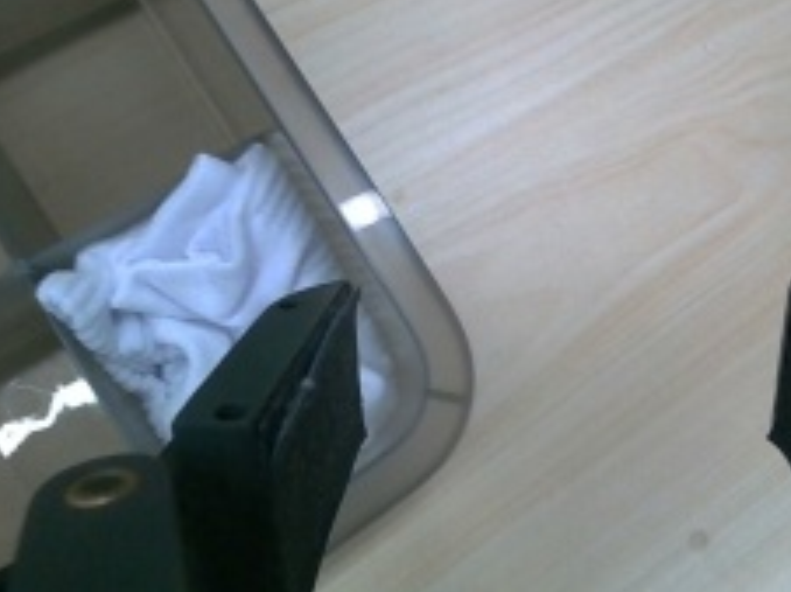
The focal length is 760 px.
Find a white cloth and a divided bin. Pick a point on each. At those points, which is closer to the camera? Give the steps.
White cloth: pixel (166, 292), depth ≈ 16.6 cm
Divided bin: pixel (19, 50), depth ≈ 21.3 cm
Comparison: 16.6 < 21.3
Closer: white cloth
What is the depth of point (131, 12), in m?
0.222
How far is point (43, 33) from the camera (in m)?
0.215
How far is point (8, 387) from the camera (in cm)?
20.0
